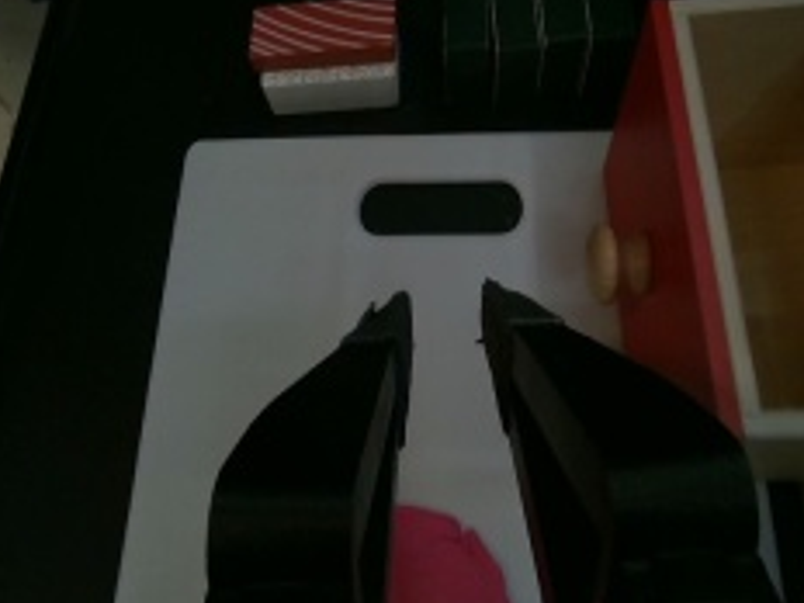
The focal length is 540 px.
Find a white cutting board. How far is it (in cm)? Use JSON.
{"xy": [272, 265], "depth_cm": 28.6}
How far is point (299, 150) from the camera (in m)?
0.307
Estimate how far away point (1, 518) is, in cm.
25.5
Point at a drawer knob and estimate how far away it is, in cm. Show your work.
Location: (618, 268)
Edge pixels: (587, 265), (649, 265)
Size in pixels = 649 - 587 = 62 px
Real size ≈ 2.3 cm
Distance = focal length × real size / size in pixels = 540 × 2.3 / 62 = 20.0 cm
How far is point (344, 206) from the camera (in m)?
0.293
